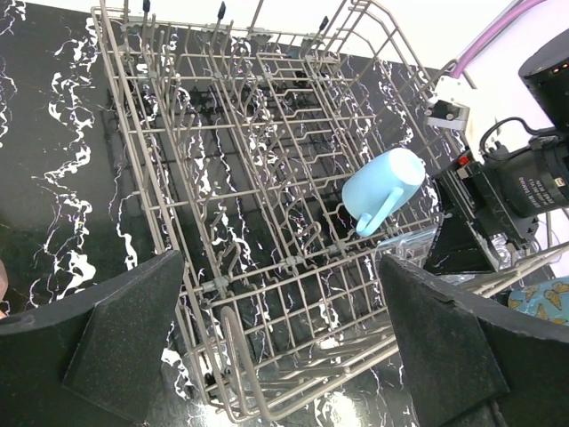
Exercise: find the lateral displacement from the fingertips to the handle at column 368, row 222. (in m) Approximately 0.118 m right.
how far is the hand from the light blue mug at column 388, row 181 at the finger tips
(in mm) That's about 345 mm.
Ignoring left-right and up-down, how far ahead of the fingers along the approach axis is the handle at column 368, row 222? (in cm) It's 23.3 cm.
